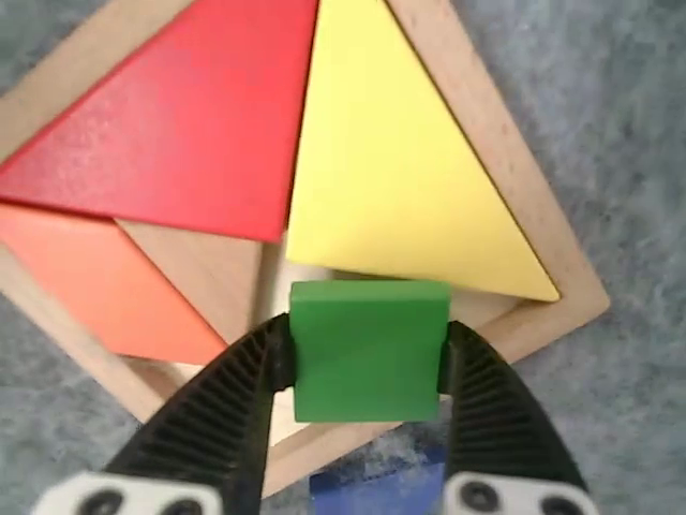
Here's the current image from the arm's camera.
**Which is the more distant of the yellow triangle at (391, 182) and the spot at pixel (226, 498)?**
yellow triangle at (391, 182)

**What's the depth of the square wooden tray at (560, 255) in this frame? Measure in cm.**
11.9

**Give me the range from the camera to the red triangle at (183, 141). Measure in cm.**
10.8

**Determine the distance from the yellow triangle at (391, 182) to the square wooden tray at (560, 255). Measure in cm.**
4.6

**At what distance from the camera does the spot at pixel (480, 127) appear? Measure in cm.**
10.8

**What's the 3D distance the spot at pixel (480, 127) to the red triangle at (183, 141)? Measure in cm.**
6.6

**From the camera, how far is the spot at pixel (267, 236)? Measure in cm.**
11.6

